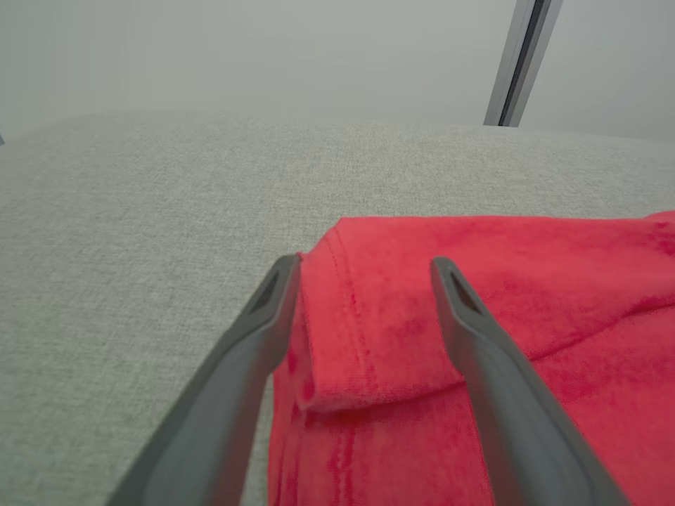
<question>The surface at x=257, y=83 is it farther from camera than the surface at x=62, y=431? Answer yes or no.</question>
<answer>yes</answer>
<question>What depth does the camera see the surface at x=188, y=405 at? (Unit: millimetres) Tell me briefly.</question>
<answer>The camera is 64 mm from the surface at x=188, y=405.</answer>
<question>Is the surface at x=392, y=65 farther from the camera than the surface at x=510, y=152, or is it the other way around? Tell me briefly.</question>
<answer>I think the surface at x=392, y=65.</answer>
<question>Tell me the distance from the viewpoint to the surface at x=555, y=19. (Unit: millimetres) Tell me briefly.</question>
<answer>It's about 496 mm away.</answer>
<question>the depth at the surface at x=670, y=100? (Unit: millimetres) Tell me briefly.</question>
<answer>Looks like 543 mm.</answer>
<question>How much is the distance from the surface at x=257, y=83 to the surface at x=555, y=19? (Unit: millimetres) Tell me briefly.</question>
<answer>roughly 512 mm</answer>
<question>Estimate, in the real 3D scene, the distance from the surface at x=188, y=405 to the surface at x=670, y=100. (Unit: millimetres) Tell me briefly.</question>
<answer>About 857 mm.</answer>
